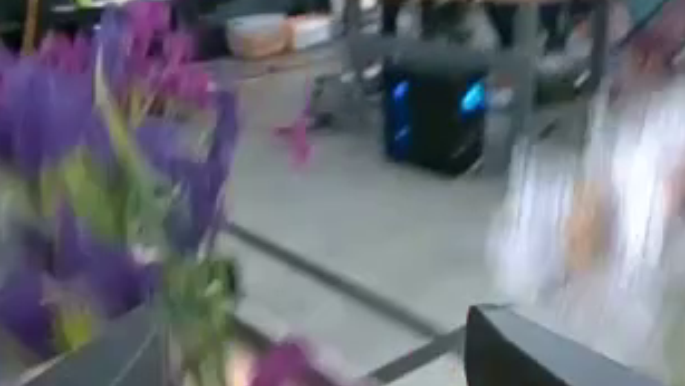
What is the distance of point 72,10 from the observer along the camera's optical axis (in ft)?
14.276

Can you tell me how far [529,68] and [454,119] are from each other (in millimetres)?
398

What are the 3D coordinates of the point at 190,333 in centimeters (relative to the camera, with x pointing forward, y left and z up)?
(30.8, 6.6, -6.1)

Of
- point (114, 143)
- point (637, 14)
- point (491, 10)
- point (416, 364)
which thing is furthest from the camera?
point (637, 14)

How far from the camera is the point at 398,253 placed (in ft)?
9.065

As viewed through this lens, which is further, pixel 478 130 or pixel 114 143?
pixel 478 130

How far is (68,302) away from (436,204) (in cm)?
294.6

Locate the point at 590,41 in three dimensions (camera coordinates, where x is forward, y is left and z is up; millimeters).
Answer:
(3732, -1205, 744)

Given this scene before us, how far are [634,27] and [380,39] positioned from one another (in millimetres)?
2198

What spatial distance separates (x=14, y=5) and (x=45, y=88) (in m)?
4.352

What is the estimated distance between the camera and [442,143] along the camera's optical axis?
3.472m

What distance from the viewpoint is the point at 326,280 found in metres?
2.596

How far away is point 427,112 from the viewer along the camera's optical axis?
137.32 inches

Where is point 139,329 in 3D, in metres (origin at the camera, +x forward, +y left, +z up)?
(0.093, 0.027, -0.018)

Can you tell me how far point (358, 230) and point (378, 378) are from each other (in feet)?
3.303

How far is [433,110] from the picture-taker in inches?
135.91

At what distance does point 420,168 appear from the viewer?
3.620 meters

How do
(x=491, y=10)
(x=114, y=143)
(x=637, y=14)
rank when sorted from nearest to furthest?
(x=114, y=143) < (x=491, y=10) < (x=637, y=14)

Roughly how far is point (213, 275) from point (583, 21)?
3704 mm

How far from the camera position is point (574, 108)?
376.0 cm

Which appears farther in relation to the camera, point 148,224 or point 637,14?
point 637,14

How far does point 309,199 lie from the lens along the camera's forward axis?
3.319 metres
